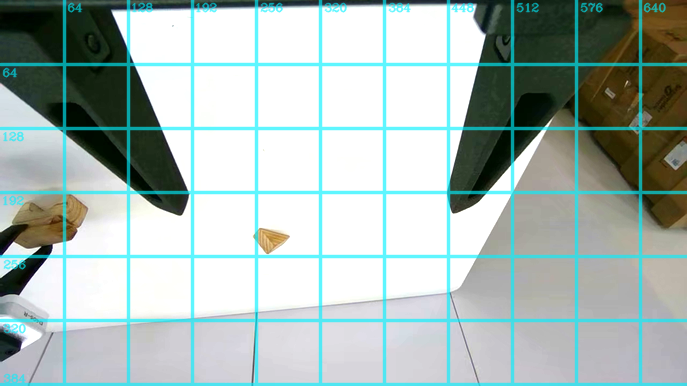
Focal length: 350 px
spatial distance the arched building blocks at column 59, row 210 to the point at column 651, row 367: 37.7 inches.
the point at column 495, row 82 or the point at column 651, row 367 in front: The point at column 495, row 82.
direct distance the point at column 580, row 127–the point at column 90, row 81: 54.0 inches.
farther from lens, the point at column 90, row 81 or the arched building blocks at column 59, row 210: The arched building blocks at column 59, row 210.
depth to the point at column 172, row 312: 26.5 inches.
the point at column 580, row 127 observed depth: 44.6 inches.
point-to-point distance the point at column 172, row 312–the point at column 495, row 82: 29.4 inches.
